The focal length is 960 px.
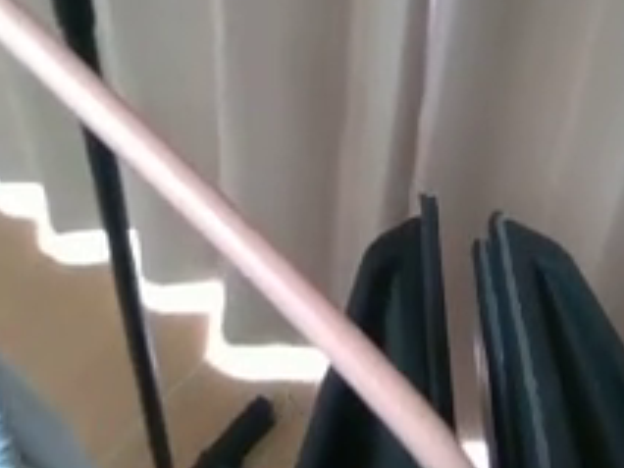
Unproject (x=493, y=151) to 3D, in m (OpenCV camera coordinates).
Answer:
(0.153, -0.068, 0.801)

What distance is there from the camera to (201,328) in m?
1.336

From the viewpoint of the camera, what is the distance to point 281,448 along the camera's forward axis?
1234 millimetres

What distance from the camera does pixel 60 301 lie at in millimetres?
1339

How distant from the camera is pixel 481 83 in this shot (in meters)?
0.761

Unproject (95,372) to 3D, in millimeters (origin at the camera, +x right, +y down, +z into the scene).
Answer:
(-282, 185, 1295)

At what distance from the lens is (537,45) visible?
2.321 ft

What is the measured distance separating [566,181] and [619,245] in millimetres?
74

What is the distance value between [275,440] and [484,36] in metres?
0.674

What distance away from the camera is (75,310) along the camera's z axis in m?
1.333

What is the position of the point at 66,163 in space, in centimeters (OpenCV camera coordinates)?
(-28.6, -8.2, 117.6)

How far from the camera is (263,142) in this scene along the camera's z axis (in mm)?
951

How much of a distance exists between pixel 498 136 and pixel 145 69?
0.381 m

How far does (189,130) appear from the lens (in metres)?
1.015

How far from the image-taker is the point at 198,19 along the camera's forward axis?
35.10 inches
